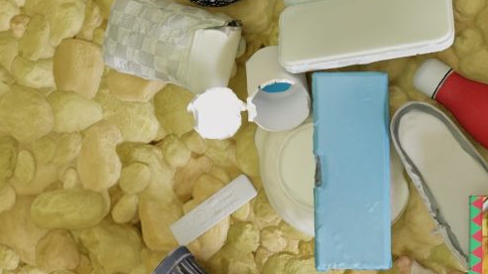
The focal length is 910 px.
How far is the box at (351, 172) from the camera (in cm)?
107.1
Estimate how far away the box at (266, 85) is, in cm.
111.8
